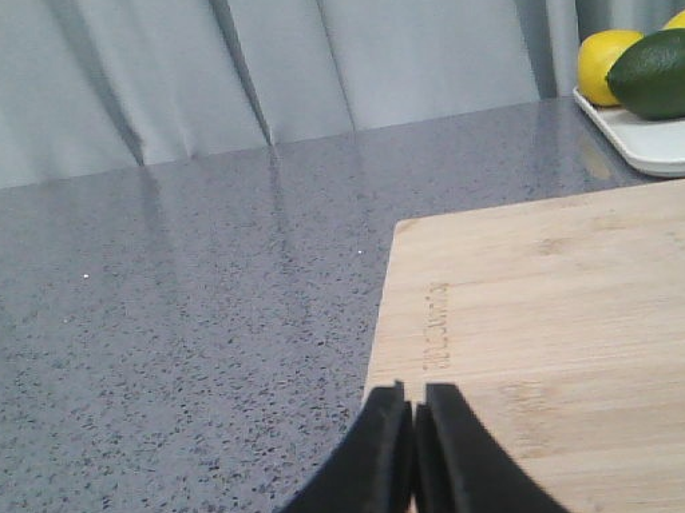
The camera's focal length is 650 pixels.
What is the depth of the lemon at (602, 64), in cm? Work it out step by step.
Physical size ≈ 6.0 cm
Edge pixels: (590, 101), (614, 30)
Size in pixels = sqrt((614 - 590)^2 + (101 - 30)^2) = 75 px
Depth = focal length * physical size / size in pixels = 650 * 6.0 / 75 = 52.0 cm
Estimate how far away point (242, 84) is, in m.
0.657
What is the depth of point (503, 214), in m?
0.358
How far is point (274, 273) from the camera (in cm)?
38.4
